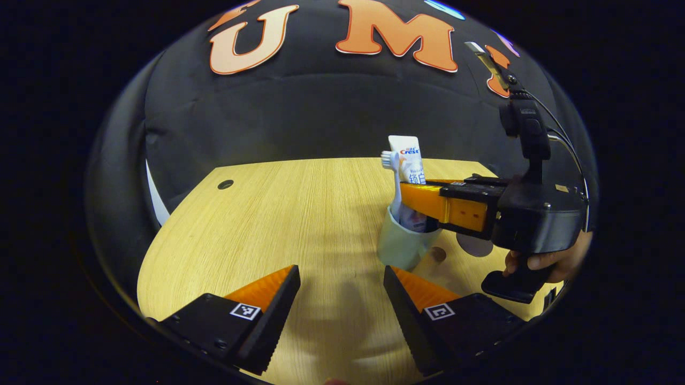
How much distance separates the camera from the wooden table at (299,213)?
Approximately 0.37 m.
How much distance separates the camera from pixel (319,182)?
Approximately 0.47 m.
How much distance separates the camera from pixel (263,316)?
Approximately 0.06 m.
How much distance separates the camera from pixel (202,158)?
Approximately 0.48 m.
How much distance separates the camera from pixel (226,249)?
Approximately 0.28 m.
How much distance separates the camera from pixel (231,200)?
Approximately 0.40 m.
